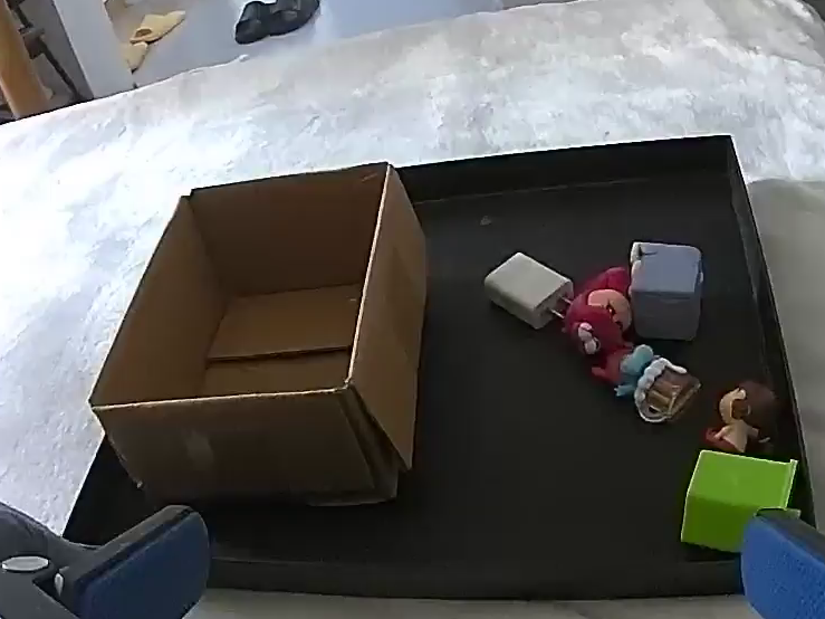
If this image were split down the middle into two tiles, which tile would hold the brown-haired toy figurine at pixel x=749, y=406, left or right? right
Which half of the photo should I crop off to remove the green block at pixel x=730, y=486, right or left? right
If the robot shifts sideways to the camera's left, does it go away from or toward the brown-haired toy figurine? away from
